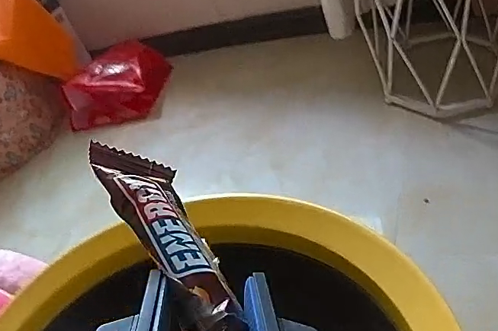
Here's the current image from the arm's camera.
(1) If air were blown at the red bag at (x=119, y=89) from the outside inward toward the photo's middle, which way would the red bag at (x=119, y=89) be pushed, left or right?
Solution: Right
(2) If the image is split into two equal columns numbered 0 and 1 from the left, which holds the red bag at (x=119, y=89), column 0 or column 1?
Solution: Column 0
